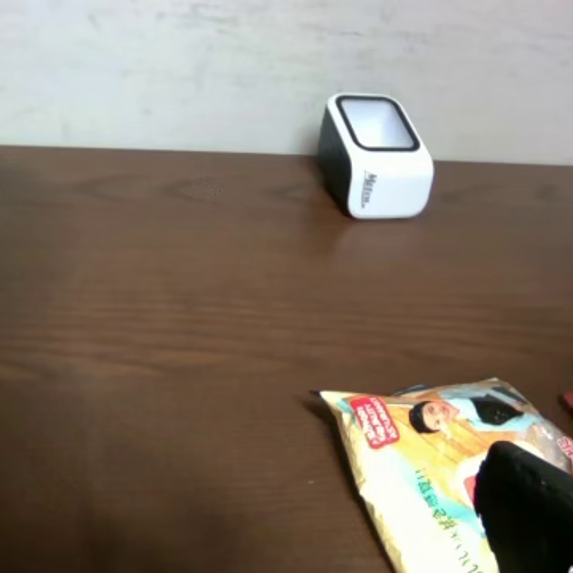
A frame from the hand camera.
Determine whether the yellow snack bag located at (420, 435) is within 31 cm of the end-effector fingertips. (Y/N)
Y.
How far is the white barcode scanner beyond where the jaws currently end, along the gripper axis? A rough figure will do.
The along-axis distance from the fingertips to the white barcode scanner works out to 41 cm.
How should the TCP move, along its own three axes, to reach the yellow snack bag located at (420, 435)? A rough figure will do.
The hand-frame displacement from the fingertips to the yellow snack bag located at (420, 435) is 10 cm right, 11 cm down and 13 cm forward.
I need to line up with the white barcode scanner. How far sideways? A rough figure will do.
Compared with the fingertips, the white barcode scanner sits off to the side by 14 cm right.
